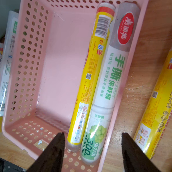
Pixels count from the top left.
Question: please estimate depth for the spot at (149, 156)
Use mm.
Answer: 164 mm.

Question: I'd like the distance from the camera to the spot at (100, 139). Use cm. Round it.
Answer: 19 cm.

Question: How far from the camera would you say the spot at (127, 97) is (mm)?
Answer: 212 mm.

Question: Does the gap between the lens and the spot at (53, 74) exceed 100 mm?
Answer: Yes.

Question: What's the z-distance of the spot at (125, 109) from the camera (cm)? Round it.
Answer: 21 cm.

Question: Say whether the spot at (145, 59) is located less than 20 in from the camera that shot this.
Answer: Yes.

